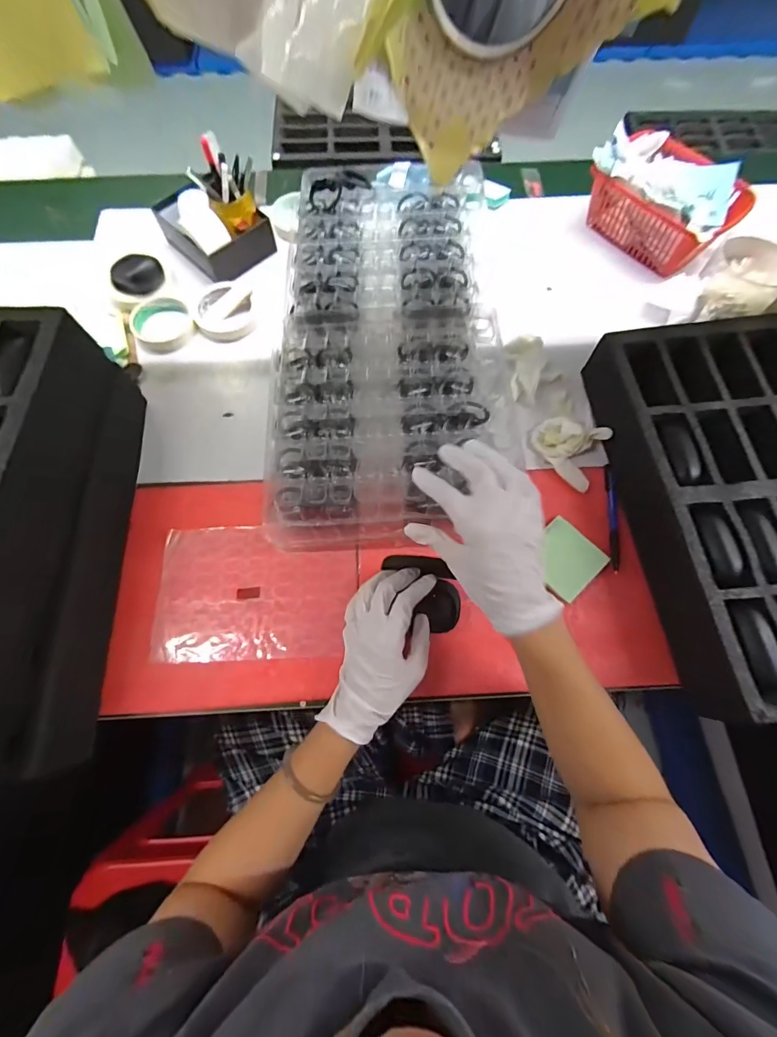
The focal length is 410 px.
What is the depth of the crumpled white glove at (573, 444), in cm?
51.3
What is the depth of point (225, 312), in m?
0.60
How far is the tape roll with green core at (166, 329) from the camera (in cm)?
59.9
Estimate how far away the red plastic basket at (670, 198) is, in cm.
64.2
